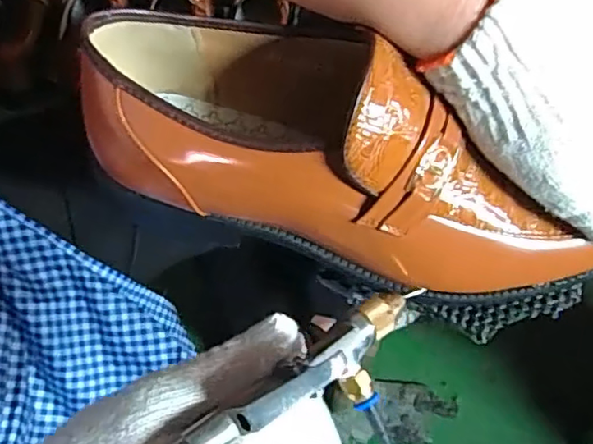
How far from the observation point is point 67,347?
18.56 inches

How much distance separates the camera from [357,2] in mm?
218

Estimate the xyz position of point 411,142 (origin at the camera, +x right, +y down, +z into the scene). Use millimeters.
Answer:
(45, -31, 230)

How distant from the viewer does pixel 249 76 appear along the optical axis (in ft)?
0.95

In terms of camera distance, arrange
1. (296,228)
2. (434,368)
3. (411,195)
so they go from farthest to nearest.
(434,368)
(296,228)
(411,195)

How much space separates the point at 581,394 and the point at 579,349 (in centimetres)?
8.2

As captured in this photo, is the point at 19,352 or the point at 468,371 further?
the point at 468,371

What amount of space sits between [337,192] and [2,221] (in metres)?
0.34

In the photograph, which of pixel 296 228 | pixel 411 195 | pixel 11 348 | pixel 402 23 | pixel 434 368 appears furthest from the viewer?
pixel 434 368

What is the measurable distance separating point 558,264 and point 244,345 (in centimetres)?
15.0

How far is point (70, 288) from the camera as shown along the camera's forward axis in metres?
0.48

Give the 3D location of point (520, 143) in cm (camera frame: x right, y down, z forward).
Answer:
(8.6, -3.0, 22.7)

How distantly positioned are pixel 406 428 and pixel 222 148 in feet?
2.46

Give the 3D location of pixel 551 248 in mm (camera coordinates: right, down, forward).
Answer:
(118, 12, 274)

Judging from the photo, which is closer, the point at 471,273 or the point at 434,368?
the point at 471,273

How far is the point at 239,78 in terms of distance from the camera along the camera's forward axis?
0.29 meters

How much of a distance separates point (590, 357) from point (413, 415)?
1.123 feet

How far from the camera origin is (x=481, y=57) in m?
0.21

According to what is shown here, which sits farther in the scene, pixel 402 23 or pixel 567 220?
pixel 567 220

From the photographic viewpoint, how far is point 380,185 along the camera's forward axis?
0.769 ft

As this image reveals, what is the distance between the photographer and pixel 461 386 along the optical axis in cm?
94.0

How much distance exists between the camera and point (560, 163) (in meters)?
0.23

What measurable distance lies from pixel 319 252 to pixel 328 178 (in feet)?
0.16
